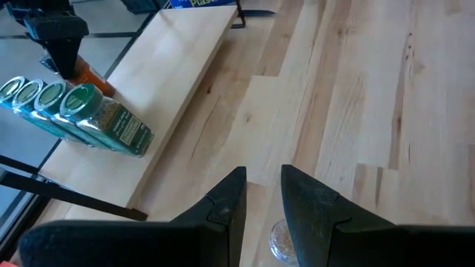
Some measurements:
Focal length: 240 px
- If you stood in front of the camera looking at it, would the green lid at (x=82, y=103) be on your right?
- yes
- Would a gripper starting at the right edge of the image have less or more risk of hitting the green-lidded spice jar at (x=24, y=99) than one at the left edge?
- less
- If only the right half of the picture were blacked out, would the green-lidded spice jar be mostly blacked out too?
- no
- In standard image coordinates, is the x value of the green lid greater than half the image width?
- no
